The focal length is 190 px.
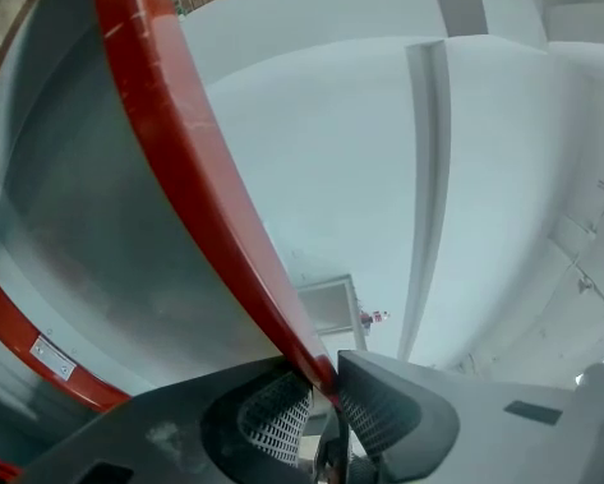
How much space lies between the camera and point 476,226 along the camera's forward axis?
115.3cm

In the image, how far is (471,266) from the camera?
1.386 metres

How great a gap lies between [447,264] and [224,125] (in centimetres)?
193.3

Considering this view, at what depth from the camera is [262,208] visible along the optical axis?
51.76 inches

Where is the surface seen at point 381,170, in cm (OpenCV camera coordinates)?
(48.7, -45.7, 112.4)

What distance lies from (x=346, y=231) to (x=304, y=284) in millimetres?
648

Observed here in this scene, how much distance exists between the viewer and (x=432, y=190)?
3.816 feet

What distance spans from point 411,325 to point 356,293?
3.533 ft

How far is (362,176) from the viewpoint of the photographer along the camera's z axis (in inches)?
45.48

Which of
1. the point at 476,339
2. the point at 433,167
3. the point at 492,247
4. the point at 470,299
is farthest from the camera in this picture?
the point at 476,339

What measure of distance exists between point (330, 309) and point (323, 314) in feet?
0.392

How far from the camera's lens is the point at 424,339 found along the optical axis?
217.1cm

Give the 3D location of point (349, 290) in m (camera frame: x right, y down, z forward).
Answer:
(0.390, 0.402, 1.534)

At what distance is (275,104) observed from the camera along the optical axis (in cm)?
94.1

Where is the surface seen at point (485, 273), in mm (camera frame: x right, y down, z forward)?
(1842, 290, 1440)

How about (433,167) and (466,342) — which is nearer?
(433,167)

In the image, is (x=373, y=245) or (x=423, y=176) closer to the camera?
(x=423, y=176)

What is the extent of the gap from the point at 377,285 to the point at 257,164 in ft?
4.764

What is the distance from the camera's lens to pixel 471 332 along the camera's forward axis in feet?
7.135

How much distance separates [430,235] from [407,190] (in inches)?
18.04

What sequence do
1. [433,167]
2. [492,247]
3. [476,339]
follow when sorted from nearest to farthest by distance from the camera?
[433,167], [492,247], [476,339]

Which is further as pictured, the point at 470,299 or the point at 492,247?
the point at 470,299

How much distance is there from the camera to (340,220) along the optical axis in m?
1.342
